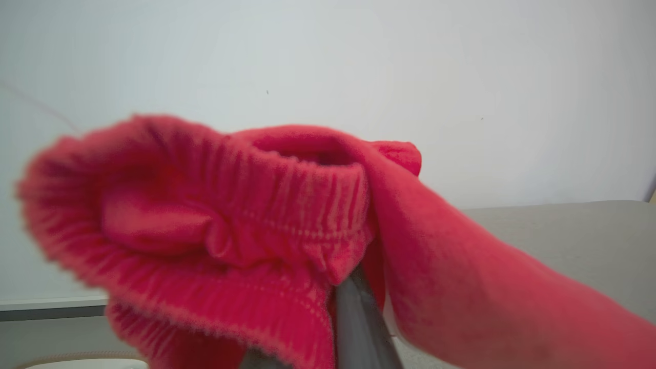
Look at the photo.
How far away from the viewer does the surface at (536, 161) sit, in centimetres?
71.5 centimetres from the camera.
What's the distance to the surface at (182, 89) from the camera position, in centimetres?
52.2 centimetres.
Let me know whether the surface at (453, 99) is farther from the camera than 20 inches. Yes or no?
Yes
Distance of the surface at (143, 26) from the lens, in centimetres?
Looks like 47.0 centimetres.
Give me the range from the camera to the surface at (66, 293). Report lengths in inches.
About 26.0 inches.
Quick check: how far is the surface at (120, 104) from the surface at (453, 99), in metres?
approx 0.760 metres
